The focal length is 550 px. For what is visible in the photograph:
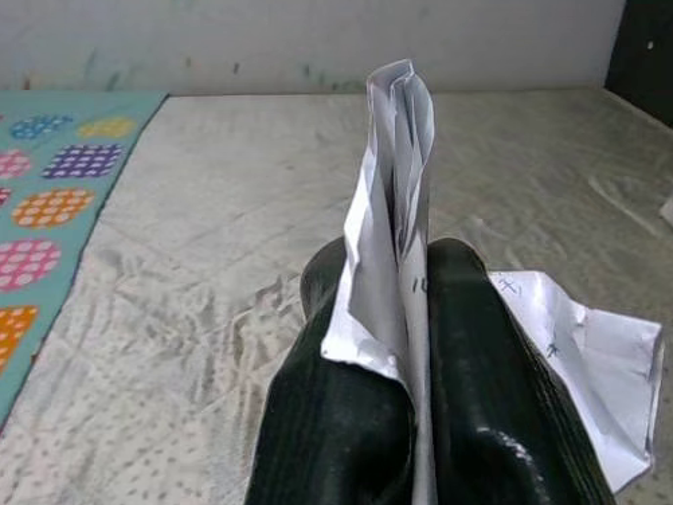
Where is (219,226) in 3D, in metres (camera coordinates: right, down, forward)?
(-0.193, -0.043, 0.912)

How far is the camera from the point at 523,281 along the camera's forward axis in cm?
12.0

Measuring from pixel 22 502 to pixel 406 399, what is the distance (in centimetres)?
59.3

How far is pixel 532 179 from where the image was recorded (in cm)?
105.2

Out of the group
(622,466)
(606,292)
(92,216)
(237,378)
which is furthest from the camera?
(92,216)

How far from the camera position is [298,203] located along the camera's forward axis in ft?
3.187

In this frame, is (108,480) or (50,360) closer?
(108,480)

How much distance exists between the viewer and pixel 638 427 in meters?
0.102

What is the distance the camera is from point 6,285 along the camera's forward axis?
31.00 inches

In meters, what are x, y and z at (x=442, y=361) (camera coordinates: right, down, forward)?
(0.013, 0.013, 0.066)

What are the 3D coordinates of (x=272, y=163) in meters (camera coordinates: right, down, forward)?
(-0.130, -0.179, 1.103)

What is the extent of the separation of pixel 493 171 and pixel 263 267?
0.530m

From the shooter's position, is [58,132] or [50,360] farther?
[58,132]

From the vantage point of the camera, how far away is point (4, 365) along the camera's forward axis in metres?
0.665

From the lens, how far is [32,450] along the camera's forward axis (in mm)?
572

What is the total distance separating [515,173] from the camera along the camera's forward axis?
1.072 metres

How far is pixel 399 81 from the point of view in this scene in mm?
98

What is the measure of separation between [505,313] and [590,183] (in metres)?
1.088

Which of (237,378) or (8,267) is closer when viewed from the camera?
(237,378)

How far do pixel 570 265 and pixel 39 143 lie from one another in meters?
1.052

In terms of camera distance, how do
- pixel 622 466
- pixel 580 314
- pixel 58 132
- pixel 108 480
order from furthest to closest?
pixel 58 132 → pixel 108 480 → pixel 580 314 → pixel 622 466

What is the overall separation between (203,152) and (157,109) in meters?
0.270

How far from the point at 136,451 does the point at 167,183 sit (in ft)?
1.906
